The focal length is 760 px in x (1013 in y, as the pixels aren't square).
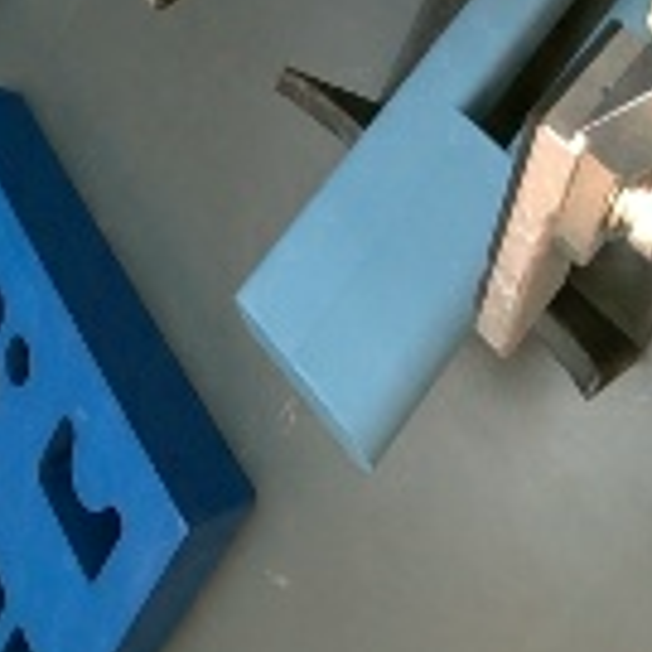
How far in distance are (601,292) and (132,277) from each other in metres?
0.224

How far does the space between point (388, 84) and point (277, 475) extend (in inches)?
5.38

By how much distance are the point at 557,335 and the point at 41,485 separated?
0.242 m

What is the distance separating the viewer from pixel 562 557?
0.280 metres

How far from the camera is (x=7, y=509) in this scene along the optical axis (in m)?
0.358

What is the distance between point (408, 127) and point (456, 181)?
0.019 m

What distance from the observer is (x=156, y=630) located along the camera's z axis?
35.1cm

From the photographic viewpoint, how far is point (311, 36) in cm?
32.2

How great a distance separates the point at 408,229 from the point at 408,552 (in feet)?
0.434

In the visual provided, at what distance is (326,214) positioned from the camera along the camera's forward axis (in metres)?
0.215

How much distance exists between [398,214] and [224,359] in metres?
0.158

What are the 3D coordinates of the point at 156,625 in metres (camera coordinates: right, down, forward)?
(-0.077, 0.102, 0.345)

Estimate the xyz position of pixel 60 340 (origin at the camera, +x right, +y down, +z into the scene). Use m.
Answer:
(-0.120, 0.005, 0.335)

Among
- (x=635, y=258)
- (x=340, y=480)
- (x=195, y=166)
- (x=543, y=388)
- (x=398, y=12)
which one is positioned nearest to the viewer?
(x=635, y=258)

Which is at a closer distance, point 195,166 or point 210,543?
point 210,543

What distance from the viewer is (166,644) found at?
0.376 meters

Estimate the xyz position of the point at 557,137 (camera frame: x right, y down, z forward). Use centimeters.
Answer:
(3.1, -1.9, 10.3)

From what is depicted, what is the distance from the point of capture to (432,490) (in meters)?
0.303

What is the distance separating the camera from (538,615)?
0.285 metres

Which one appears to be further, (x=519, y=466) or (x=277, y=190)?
(x=277, y=190)

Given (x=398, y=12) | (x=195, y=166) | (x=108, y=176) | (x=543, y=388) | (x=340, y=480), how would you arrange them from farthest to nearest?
(x=108, y=176), (x=195, y=166), (x=340, y=480), (x=398, y=12), (x=543, y=388)

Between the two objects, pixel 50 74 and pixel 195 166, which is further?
pixel 50 74

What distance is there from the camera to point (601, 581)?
27.3cm
